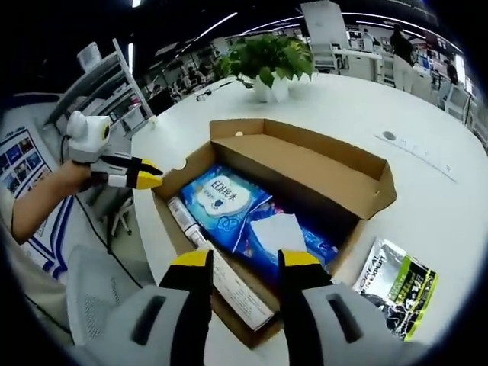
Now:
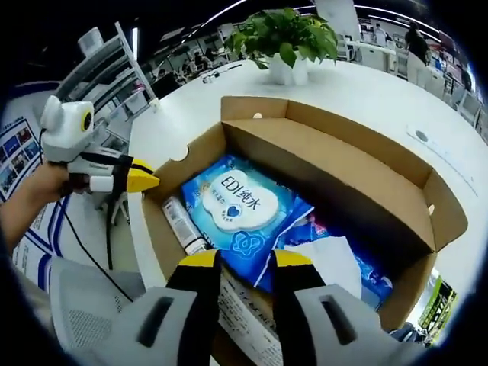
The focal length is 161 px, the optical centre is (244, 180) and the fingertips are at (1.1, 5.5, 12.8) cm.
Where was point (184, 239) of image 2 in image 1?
[183, 225]
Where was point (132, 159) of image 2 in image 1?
[141, 160]
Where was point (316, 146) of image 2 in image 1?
[284, 156]
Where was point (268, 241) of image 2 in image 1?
[242, 221]
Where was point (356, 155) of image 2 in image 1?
[318, 160]
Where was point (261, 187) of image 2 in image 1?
[239, 186]
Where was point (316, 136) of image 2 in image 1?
[286, 147]
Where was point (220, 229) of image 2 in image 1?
[209, 216]
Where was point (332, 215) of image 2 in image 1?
[290, 202]
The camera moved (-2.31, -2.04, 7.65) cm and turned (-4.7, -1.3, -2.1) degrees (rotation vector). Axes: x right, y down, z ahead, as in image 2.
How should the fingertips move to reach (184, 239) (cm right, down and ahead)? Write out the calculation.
In image 1: (183, 225)
Lens distortion: small
Corrected for the turn = (183, 225) rotated by (4.7, 1.3, 2.1) degrees = (187, 209)
Disparity in y = 209 - 239 = -30 px
Pixels from centre = 209 - 180 = 29 px
Depth = (focal length × move down - pixels from centre × move ahead) / disparity = (161 × (-2.04) - 29 × 7.65) / (-30) = (-328.44 - 221.85) / (-30) = -550.29 / (-30) = 18.3 cm
Right of the camera ≈ -7.6 cm
Down from the camera ≈ 7.4 cm
Offset = (right, down, depth) - fingertips = (-7.6, 7.4, 18.3) - (1.1, 5.5, 12.8) = (-8.7, 1.9, 5.5) cm
Between the fingers? no
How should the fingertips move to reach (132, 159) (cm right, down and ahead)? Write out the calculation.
In image 1: (141, 160)
Lens distortion: too large to triangulate
Depth ≈ 18.5 cm
Right of the camera ≈ -15.8 cm
Down from the camera ≈ -2.9 cm
Offset = (right, down, depth) - fingertips = (-15.8, -2.9, 18.5) - (1.1, 5.5, 12.8) = (-16.9, -8.4, 5.7) cm
Between the fingers? no
